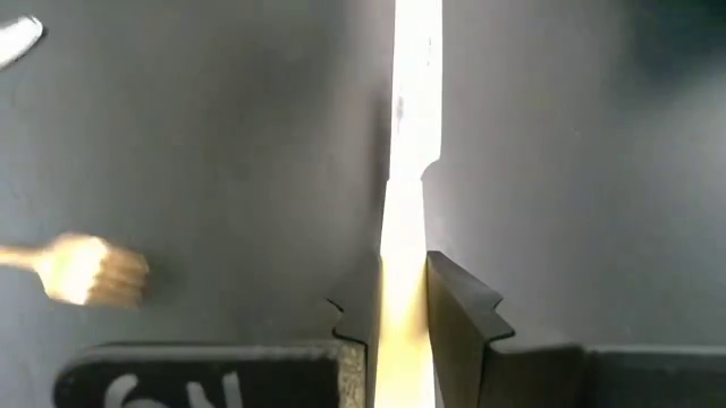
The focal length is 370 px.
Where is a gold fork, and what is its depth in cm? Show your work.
Location: (92, 272)
Opposite edges: (71, 302), (75, 233)
Span in pixels = sqrt((75 - 71)**2 + (302 - 233)**2) = 69 px
Physical span ~ 3.0 cm
Depth = focal length * physical span / span in pixels = 370 * 3.0 / 69 = 16.1 cm
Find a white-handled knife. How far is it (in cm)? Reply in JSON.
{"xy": [20, 32], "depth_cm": 18.1}
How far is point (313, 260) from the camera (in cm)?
16.2
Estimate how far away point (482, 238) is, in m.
0.17
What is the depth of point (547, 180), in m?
0.17
